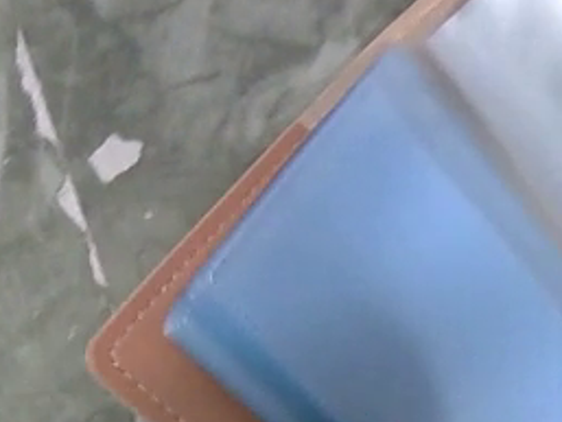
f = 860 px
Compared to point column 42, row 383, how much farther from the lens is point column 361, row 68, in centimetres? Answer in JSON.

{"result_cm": 2.3}

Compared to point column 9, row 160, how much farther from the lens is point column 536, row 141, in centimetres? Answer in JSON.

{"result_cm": 2.7}

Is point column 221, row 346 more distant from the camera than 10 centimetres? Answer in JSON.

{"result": true}

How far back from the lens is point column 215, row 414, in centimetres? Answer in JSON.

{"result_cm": 15.1}

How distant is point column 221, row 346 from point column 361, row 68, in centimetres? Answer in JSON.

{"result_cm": 6.2}

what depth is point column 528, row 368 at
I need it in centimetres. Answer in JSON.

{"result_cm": 16.6}

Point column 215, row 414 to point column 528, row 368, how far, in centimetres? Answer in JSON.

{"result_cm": 6.3}

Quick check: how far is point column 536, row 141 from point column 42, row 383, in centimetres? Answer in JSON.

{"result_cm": 10.6}

